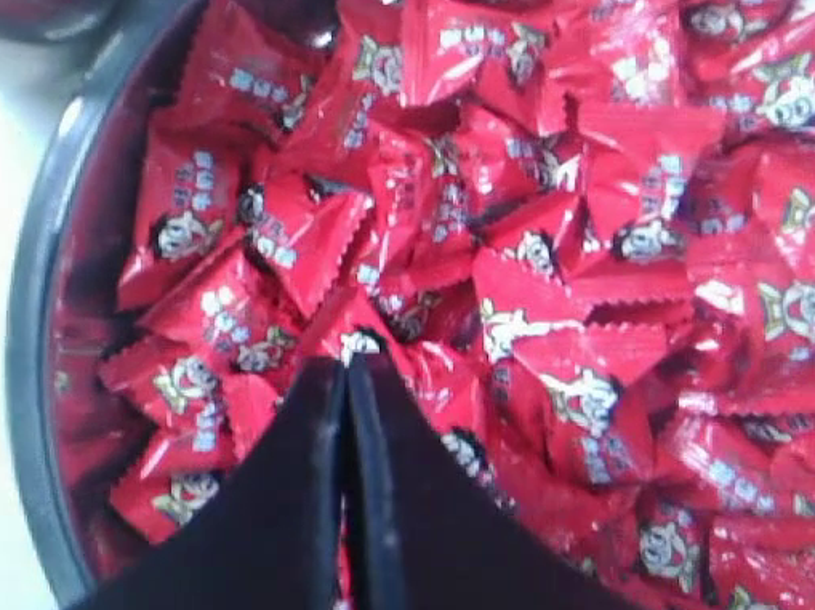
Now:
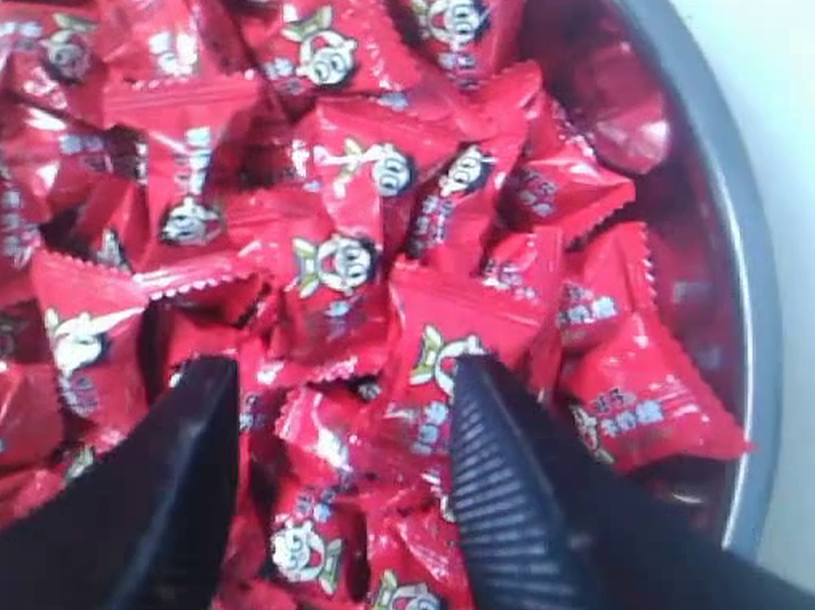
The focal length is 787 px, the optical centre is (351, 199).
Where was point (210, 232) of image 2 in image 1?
[660, 255]
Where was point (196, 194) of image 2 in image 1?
[665, 219]
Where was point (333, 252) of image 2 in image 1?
[798, 299]
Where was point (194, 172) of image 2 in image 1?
[667, 197]
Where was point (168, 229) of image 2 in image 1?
[625, 246]
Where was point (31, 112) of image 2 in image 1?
[487, 114]
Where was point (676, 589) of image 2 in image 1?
on the gripper
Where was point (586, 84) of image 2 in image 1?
out of view
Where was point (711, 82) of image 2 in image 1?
out of view
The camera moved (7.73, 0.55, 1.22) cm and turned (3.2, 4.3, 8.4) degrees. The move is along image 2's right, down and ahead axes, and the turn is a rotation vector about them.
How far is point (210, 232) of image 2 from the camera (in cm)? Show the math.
In image 1: (660, 255)
Lens distortion: small
With the camera's turn undone = (660, 255) rotated by (-3.2, -4.3, -8.4) degrees = (603, 257)
Disparity in x = 603 - 210 = 393 px
Pixels from centre = 603 - 351 = 252 px
Depth = (focal length × move right - pixels from centre × move ahead) / disparity = (787 × 7.73 - 252 × 1.22) / 393 = (6083.51 - 307.44) / 393 = 5776.07 / 393 = 14.7 cm
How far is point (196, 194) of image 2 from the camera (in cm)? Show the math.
In image 1: (665, 219)
Lens distortion: small
With the camera's turn undone = (665, 219) rotated by (-3.2, -4.3, -8.4) degrees = (602, 221)
Disparity in x = 602 - 196 = 406 px
Pixels from centre = 602 - 351 = 251 px
Depth = (focal length × move right - pixels from centre × move ahead) / disparity = (787 × 7.73 - 251 × 1.22) / 406 = (6083.51 - 306.22) / 406 = 5777.29 / 406 = 14.2 cm
